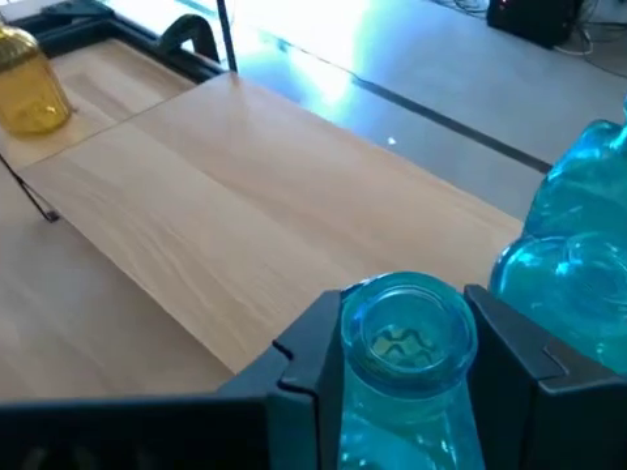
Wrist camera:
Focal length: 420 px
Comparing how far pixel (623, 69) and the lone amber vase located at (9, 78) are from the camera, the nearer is the lone amber vase located at (9, 78).
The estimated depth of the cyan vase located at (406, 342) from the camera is 8.9 cm.
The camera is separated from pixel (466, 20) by 263.1 cm.
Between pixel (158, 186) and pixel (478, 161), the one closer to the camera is pixel (158, 186).
